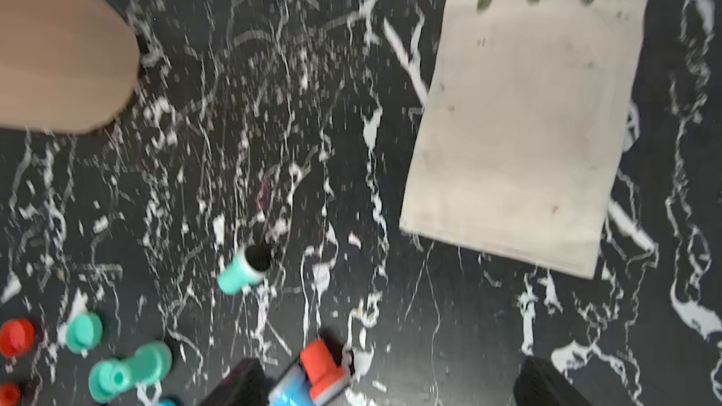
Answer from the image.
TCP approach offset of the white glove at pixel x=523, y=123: 6.6 inches
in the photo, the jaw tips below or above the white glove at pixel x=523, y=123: below
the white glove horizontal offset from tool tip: 3.3 inches right
